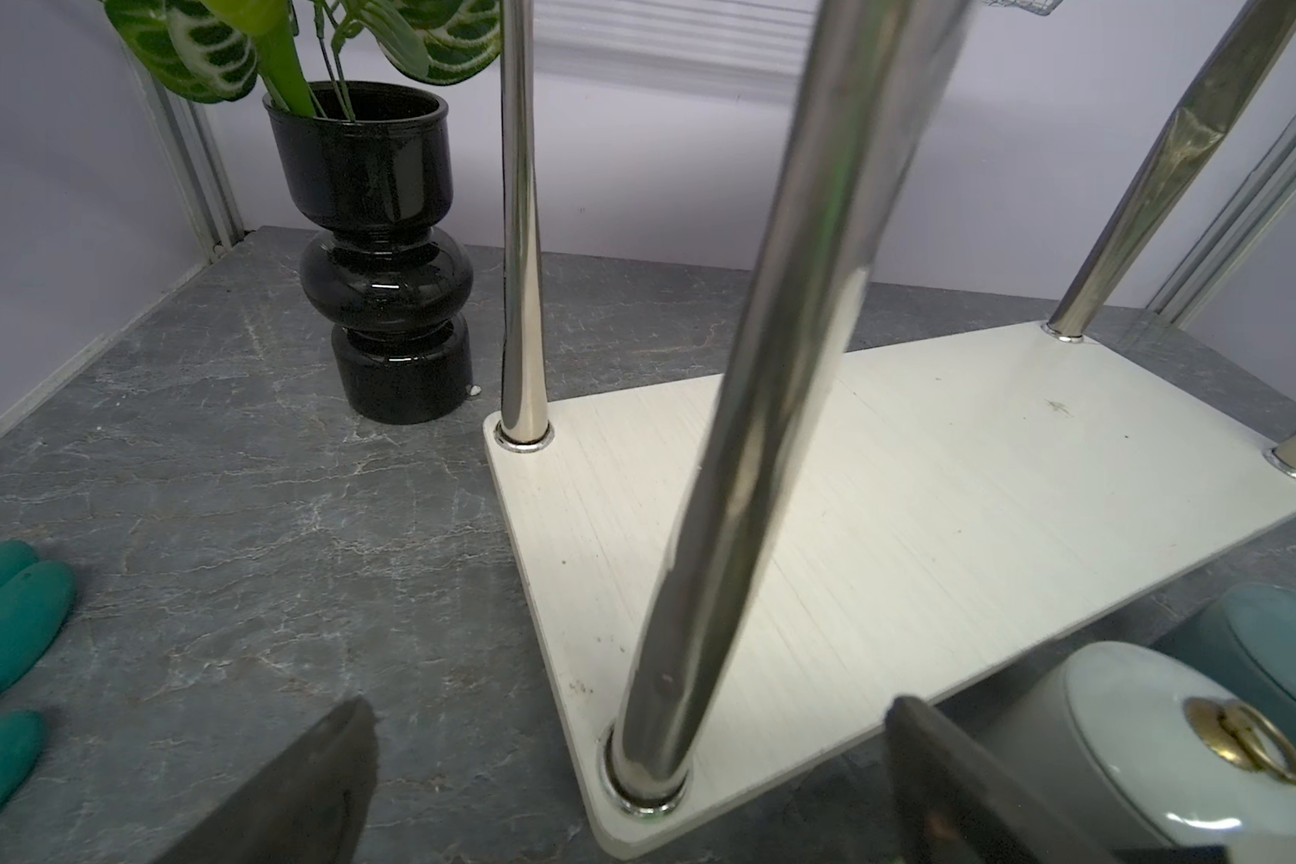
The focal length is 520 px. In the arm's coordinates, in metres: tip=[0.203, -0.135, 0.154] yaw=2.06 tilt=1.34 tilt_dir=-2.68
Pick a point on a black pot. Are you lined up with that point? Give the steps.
Black pot: at (385, 244)
Going straight down, the gripper lands: below the image
Error right in the image ≈ -0.132 m
Error up in the image ≈ 0.257 m
Image right, in the arm's axes = (cos(yaw), sin(yaw)) = (cos(2.06), sin(2.06)) = (-0.470, 0.883)
Image up, in the arm's axes = (-sin(yaw), cos(yaw)) = (-0.883, -0.470)
Move = error right * image right + error up * image up = -0.132 * (-0.470, 0.883) + 0.257 * (-0.883, -0.470) = (-0.165, -0.237) m
Goal = tip + move = (0.203, -0.135) + (-0.165, -0.237) = (0.038, -0.372) m
Distance to move = sqrt((-0.165)^2 + (-0.237)^2) = 0.289 m
Lined up (within 0.02 m)? 0.289 >= 0.02, so no
